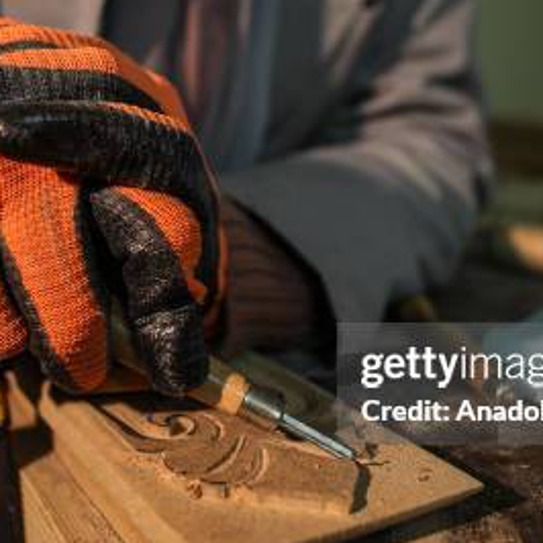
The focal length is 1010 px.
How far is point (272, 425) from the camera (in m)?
0.367
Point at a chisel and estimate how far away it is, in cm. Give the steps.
Pixel: (235, 395)
Edge pixels: (111, 335), (354, 454)
Span in the image = sqrt((354 - 111)^2 + (454 - 335)^2) = 271 px
Physical span: about 9.9 cm
Distance from the camera = focal length * physical span / span in the image = 1010 * 9.9 / 271 = 36.9 cm
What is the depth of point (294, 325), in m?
0.478
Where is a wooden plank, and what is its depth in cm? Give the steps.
Pixel: (248, 495)
Edge pixels: (60, 458), (476, 490)
Span in the image = sqrt((476 - 60)^2 + (490 - 458)^2) = 417 px
Physical span: about 13.6 cm
Distance from the camera = focal length * physical span / span in the image = 1010 * 13.6 / 417 = 32.9 cm
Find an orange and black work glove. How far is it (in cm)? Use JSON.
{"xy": [23, 233], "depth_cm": 33.8}
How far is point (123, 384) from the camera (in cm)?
39.0
